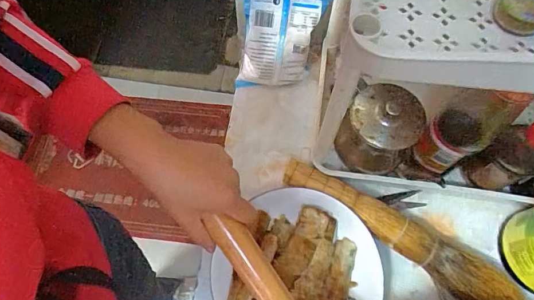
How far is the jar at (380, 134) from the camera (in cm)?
46.1
